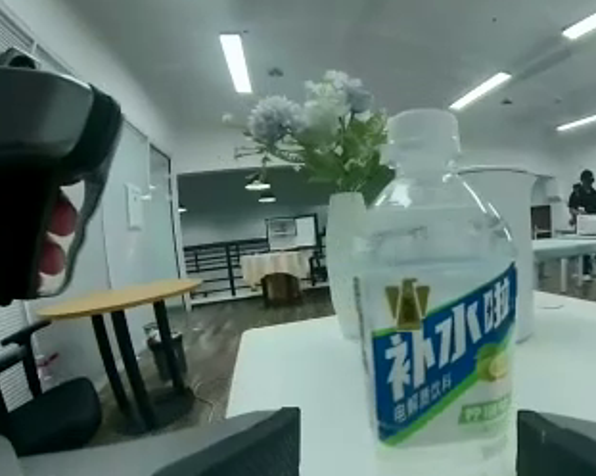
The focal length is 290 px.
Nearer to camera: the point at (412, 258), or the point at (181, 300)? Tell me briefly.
Going with the point at (412, 258).

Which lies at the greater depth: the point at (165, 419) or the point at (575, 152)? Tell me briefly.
It's the point at (575, 152).

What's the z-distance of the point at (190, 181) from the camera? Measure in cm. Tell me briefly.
563 centimeters from the camera.

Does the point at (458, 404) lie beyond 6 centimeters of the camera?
Yes

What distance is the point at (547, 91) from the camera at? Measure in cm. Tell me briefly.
Approximately 376 centimeters.

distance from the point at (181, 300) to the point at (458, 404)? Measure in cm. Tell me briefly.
About 535 centimeters apart.

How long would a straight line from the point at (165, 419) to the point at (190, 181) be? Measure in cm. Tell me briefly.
Around 464 centimeters, point to point.

